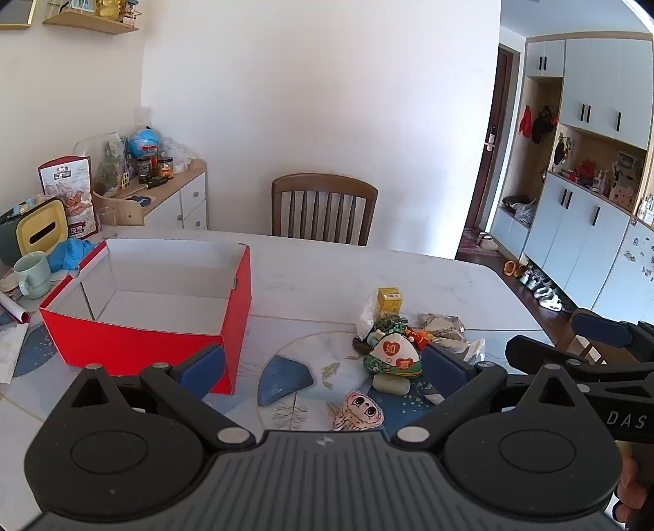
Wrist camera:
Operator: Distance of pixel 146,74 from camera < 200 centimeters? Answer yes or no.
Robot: Yes
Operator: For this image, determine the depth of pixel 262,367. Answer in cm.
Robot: Roughly 40.6 centimeters
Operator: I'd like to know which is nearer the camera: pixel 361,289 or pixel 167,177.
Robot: Pixel 361,289
